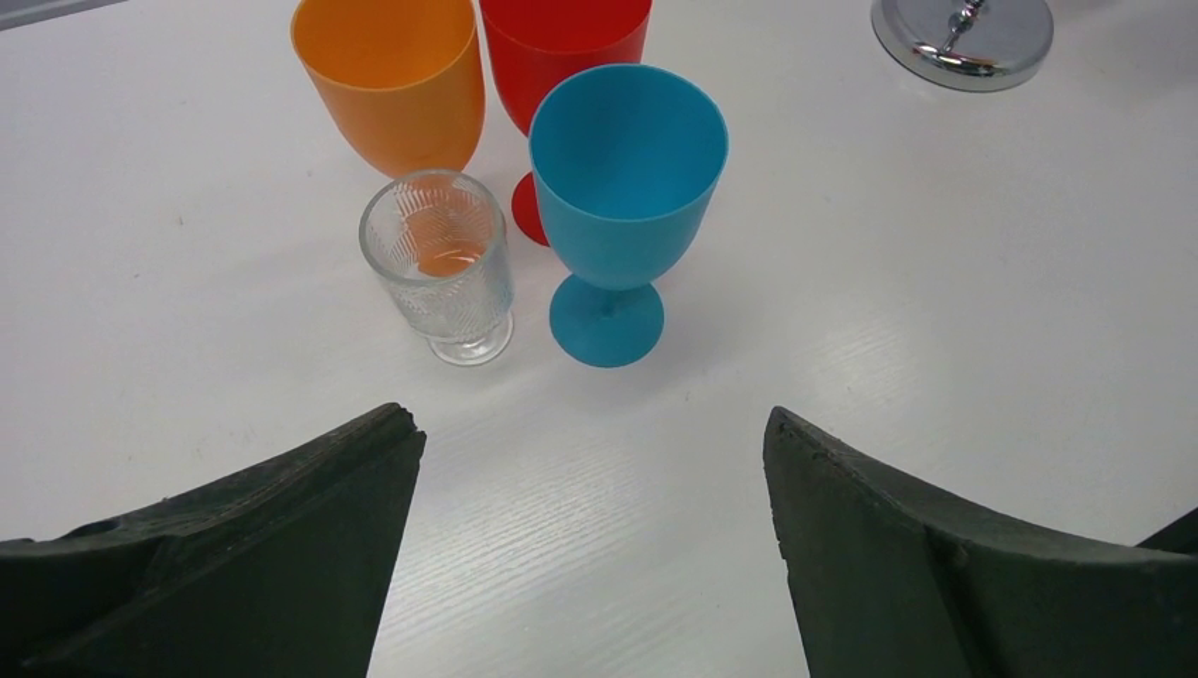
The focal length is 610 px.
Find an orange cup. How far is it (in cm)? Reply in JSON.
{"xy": [389, 50], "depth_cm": 31.1}
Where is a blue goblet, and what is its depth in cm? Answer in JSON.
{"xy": [630, 130], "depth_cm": 29.3}
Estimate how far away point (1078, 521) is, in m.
0.360
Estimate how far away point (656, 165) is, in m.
0.303
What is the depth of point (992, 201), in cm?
45.4
